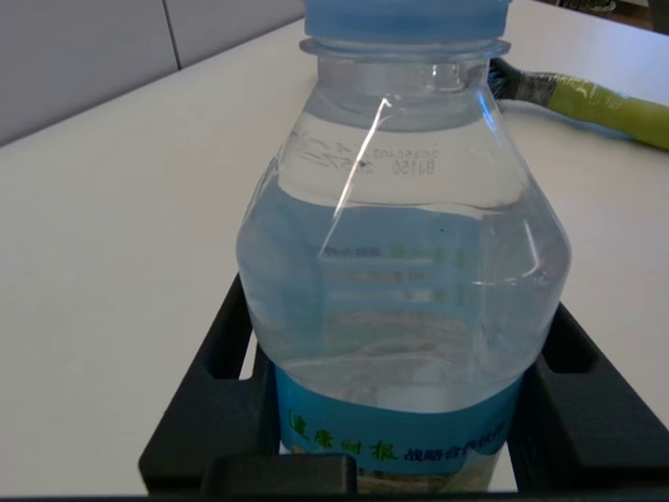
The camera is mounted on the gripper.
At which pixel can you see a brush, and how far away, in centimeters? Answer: (621, 115), 32 cm
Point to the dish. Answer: The camera can't see the dish from here.
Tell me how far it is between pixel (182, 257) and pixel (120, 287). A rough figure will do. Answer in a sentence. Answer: The vector from pixel (182, 257) to pixel (120, 287) has a length of 3 cm.
